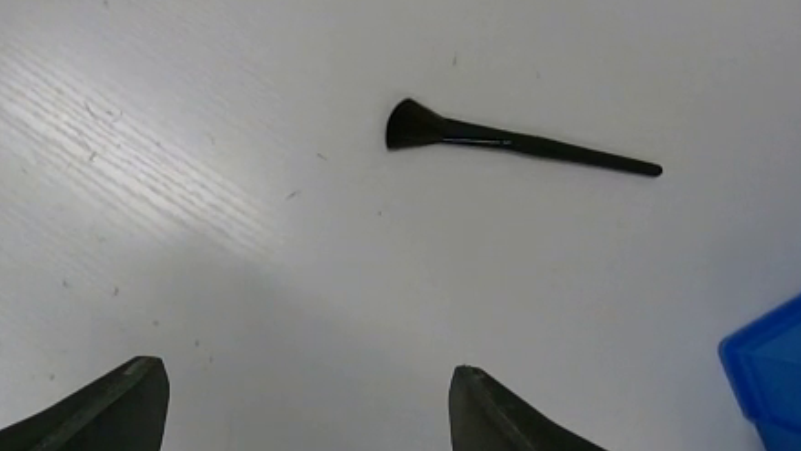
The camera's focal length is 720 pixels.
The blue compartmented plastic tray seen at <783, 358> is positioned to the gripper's right.
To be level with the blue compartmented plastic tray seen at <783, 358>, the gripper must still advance 150 mm.
